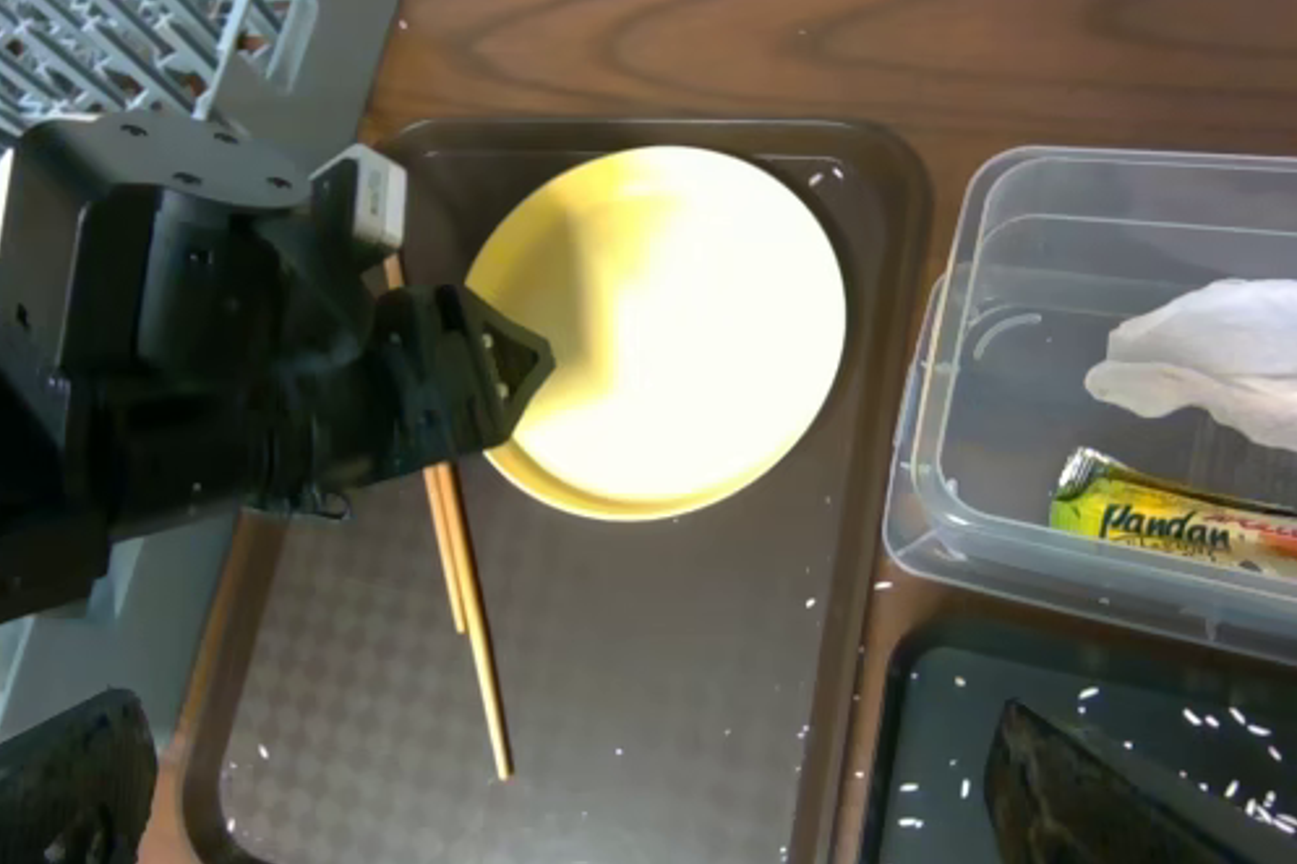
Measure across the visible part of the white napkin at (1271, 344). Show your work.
Actual size ≈ 5.4 cm
Edge pixels: (1244, 431), (1292, 282)
Apparent size = √((1292 - 1244)² + (431 - 282)²) = 157 px
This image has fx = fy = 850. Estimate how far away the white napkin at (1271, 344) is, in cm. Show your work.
Distance = focal length · actual size / apparent size = 850 · 5.4 / 157 = 29.2 cm
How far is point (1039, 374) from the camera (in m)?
0.348
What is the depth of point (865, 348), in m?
0.377
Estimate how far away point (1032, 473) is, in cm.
33.9
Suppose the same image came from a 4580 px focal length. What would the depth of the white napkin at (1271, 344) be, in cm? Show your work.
Distance = focal length · actual size / apparent size = 4580 · 5.4 / 157 = 157.5 cm
